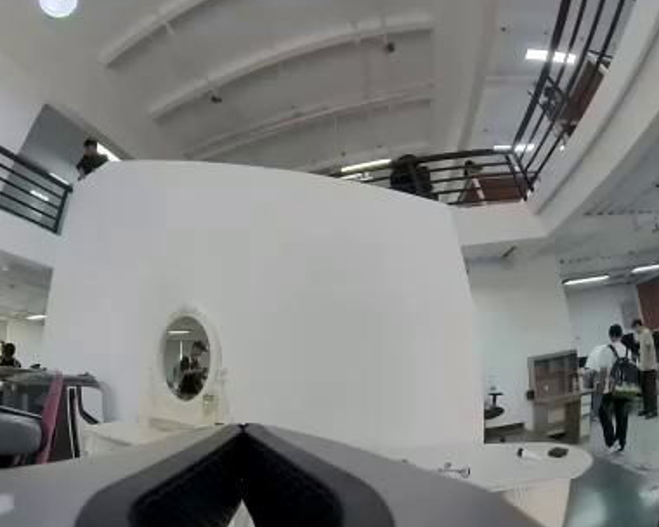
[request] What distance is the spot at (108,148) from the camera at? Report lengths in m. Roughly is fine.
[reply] Approx. 3.59 m.
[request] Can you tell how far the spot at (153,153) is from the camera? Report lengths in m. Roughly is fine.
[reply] Approx. 4.55 m.
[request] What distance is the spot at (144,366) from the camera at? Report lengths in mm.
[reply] Approx. 1443 mm.
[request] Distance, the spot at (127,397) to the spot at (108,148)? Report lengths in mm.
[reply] Approx. 4663 mm.
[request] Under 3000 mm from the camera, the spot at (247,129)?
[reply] No.
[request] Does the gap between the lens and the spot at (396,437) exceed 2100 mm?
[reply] No.
